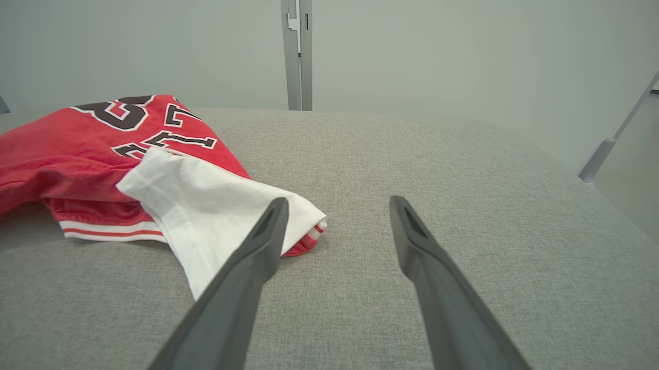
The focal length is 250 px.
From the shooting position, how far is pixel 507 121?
0.764 metres

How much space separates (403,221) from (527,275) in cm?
19.3

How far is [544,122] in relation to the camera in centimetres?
76.6

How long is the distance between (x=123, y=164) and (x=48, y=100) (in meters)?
0.916

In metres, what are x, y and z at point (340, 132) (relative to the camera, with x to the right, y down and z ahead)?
(0.018, -0.076, 0.381)

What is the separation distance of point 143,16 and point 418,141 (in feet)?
2.421

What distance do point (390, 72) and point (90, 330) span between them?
0.745 m

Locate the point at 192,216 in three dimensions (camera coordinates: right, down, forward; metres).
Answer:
(-0.110, 0.027, 0.205)

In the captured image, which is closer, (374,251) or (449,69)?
(374,251)

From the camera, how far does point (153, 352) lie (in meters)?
0.157

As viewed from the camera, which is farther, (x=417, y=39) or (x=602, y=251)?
(x=417, y=39)

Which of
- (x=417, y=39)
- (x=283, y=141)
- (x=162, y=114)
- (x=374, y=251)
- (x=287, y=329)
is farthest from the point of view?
(x=417, y=39)

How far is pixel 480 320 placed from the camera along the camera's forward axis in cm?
5.9

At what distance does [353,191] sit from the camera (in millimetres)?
275

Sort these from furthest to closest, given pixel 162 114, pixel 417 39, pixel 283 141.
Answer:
pixel 417 39
pixel 283 141
pixel 162 114

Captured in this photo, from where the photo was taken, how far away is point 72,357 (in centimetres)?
14.9

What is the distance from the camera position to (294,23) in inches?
24.74

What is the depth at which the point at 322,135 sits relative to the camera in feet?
1.214

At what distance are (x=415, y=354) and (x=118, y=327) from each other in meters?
0.201

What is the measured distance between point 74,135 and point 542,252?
1.419 feet

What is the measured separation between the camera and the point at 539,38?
627 mm

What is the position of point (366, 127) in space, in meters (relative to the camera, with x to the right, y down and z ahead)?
(0.061, -0.090, 0.404)

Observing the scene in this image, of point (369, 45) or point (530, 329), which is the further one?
point (369, 45)
